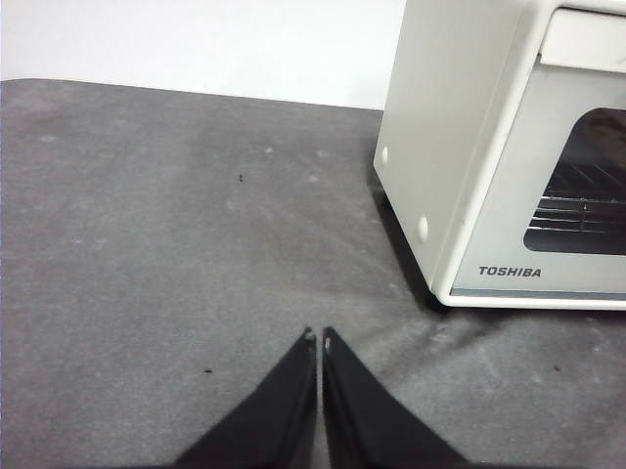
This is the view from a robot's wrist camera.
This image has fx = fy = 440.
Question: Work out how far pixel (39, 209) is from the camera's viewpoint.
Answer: approximately 0.368 meters

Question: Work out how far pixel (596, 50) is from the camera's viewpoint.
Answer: approximately 0.202 meters

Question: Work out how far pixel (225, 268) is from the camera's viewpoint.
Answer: approximately 0.331 meters

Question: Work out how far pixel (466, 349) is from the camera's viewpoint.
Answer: approximately 0.289 meters

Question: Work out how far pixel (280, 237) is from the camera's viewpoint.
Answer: approximately 0.374 meters

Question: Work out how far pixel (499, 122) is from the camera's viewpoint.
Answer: approximately 0.217 meters

